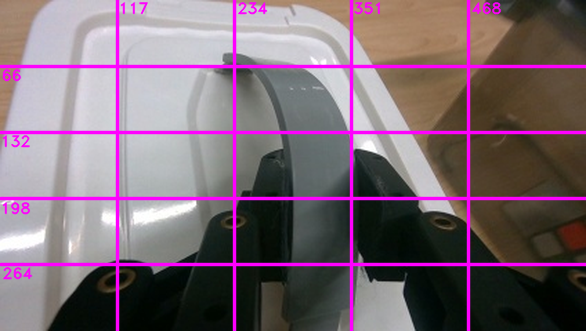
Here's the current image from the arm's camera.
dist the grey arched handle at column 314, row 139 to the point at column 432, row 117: 0.210 m
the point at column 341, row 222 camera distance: 0.090 m
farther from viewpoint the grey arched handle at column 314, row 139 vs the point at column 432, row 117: the point at column 432, row 117
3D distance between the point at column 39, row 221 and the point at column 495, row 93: 0.244 m
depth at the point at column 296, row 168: 0.087 m
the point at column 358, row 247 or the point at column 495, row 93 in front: the point at column 358, row 247
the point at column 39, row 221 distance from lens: 0.103 m
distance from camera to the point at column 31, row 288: 0.092 m
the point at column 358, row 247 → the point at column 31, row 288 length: 0.102 m
